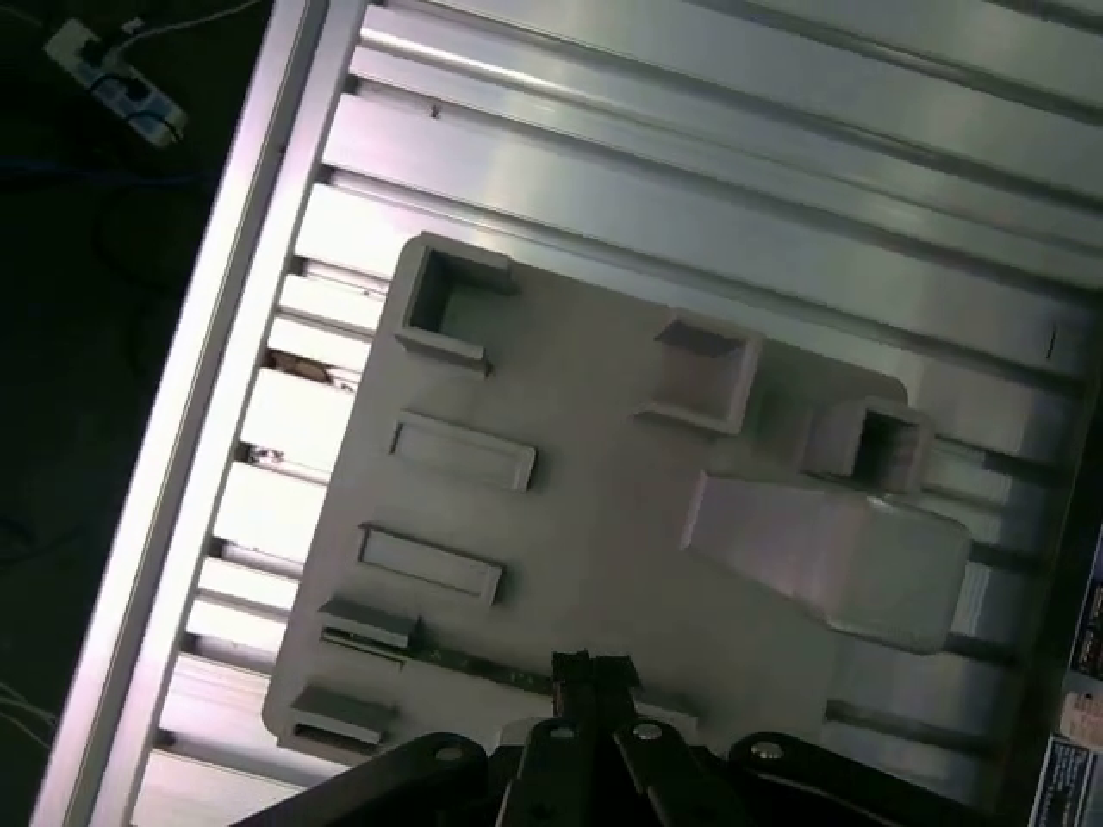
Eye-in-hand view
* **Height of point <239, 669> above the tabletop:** 0 inches
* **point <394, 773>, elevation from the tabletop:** 7 inches
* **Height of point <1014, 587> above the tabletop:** 0 inches
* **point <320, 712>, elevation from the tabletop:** 1 inch
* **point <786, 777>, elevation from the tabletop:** 7 inches
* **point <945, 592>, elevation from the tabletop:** 6 inches
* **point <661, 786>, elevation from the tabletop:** 7 inches
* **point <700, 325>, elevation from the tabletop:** 2 inches
